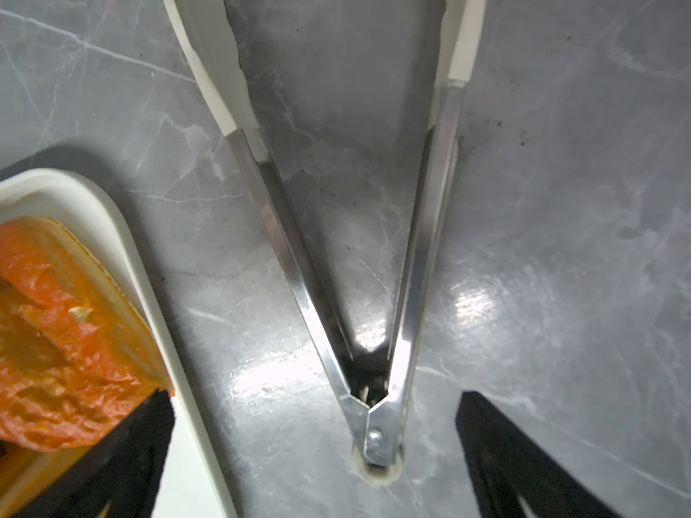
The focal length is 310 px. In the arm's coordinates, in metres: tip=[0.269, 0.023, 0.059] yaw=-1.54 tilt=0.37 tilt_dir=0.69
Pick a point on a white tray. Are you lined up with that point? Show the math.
White tray: pixel (63, 192)
Spot straight below the gripper: (326, 351)
Gap right in the image ≈ -0.127 m
Gap up in the image ≈ 0.056 m
Image right, in the arm's axes = (cos(yaw), sin(yaw)) = (cos(-1.54), sin(-1.54)) = (0.031, -1.000)
Image up, in the arm's axes = (-sin(yaw), cos(yaw)) = (1.000, 0.031)
Move = gap right × image right + gap up × image up = -0.127 × (0.031, -1.000) + 0.056 × (1.000, 0.031) = (0.052, 0.129) m
Target = tip + move = (0.269, 0.023) + (0.052, 0.129) = (0.321, 0.152) m
Length of the move = √(0.052² + 0.129²) = 0.139 m
Lined up (within 0.02 m)? 0.139 ≥ 0.02, so no
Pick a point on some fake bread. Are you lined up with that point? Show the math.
Fake bread: pixel (23, 337)
Spot straight below the gripper: (326, 351)
Gap right in the image ≈ -0.128 m
Gap up in the image ≈ 0.000 m
Image right, in the arm's axes = (cos(yaw), sin(yaw)) = (cos(-1.54), sin(-1.54)) = (0.031, -1.000)
Image up, in the arm's axes = (-sin(yaw), cos(yaw)) = (1.000, 0.031)
Move = gap right × image right + gap up × image up = -0.128 × (0.031, -1.000) + 0.000 × (1.000, 0.031) = (-0.004, 0.128) m
Target = tip + move = (0.269, 0.023) + (-0.004, 0.128) = (0.265, 0.151) m
Length of the move = √((-0.004)² + 0.128²) = 0.128 m
Lined up (within 0.02 m)? 0.128 ≥ 0.02, so no
